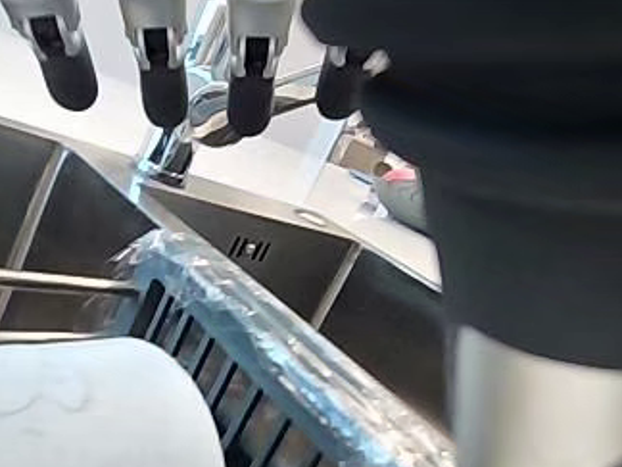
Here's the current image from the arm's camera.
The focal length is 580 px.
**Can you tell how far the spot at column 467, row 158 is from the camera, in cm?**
6.3 cm or so.

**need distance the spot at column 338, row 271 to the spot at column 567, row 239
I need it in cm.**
Around 60.8 cm.

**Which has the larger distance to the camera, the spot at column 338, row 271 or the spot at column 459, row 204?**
The spot at column 338, row 271 is the more distant one.

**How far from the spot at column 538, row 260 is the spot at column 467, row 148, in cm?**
Somewhere around 1.6 cm.

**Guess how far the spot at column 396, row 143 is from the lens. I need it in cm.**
That's 7.0 cm.

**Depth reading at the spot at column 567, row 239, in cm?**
6.5 cm or so.

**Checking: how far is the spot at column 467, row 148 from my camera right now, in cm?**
Looks like 6.2 cm.

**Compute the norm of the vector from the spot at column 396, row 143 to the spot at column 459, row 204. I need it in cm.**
Estimated: 1.0 cm.

